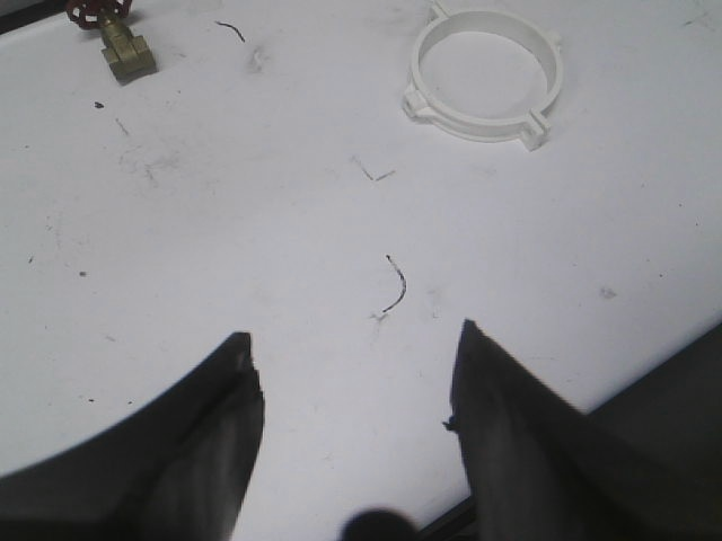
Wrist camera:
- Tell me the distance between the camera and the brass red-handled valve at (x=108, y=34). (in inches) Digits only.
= 17.0
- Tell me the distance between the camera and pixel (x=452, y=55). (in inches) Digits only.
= 18.2
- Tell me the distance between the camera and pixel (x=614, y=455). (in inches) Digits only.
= 2.9
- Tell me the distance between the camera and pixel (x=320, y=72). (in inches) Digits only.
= 17.8
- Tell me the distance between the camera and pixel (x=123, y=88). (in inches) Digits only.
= 17.4
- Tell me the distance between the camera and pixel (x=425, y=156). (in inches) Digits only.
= 16.5
